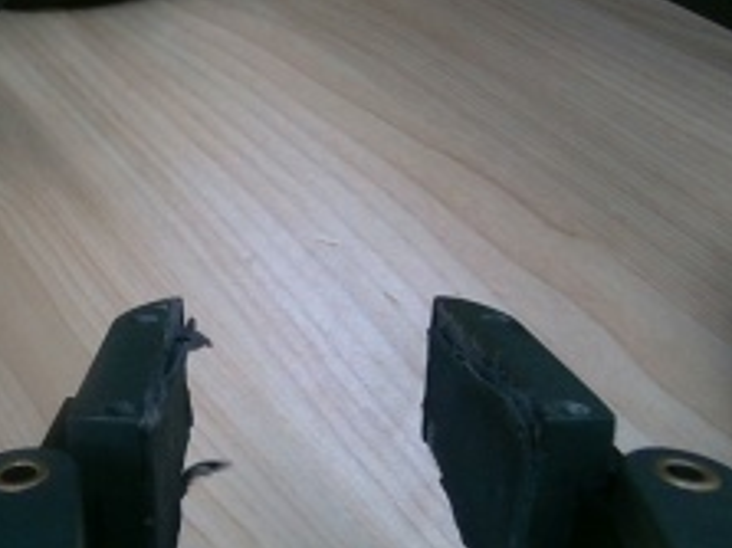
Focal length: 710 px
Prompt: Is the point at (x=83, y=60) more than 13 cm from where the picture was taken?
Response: yes

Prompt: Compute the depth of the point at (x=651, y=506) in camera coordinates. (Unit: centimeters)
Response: 6.9

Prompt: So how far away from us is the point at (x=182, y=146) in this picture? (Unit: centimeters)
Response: 22.4

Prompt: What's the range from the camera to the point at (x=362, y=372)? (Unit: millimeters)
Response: 180

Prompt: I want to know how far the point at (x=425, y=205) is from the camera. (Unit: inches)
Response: 8.1

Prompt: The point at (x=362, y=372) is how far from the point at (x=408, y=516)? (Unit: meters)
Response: 0.037

